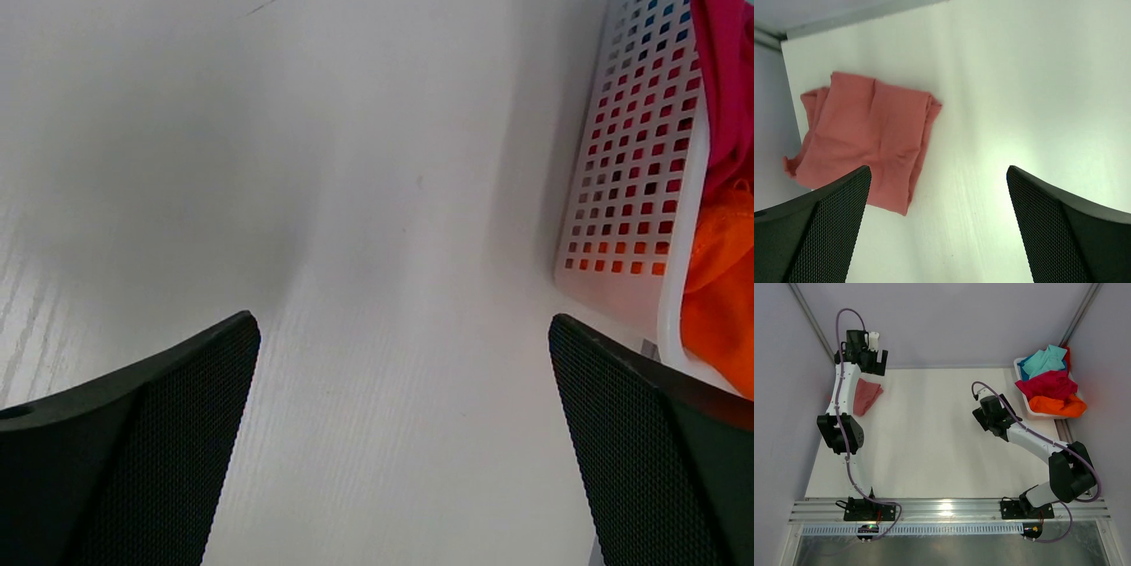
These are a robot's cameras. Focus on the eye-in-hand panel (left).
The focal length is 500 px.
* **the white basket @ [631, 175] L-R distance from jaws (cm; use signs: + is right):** 12.3
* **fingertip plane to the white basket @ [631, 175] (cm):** 12.9
